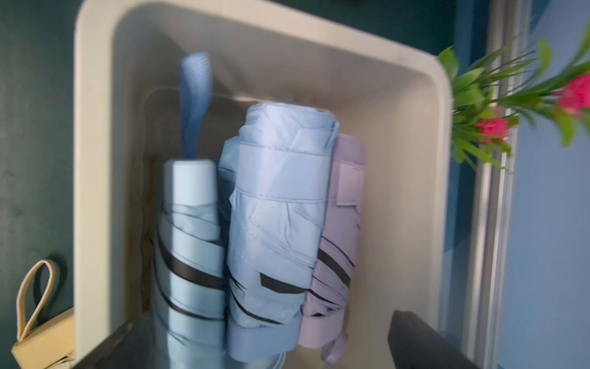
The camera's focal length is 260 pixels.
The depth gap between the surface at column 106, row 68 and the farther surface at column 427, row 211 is 5.0 inches.
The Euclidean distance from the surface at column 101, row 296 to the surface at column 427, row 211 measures 8.3 inches.
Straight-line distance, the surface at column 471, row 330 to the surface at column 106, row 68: 18.9 inches.
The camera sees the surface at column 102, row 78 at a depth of 3.2 inches.
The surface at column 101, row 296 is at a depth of 3.2 inches.
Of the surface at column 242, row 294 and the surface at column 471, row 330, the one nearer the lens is the surface at column 242, row 294.
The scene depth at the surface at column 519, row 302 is 14.1 inches.
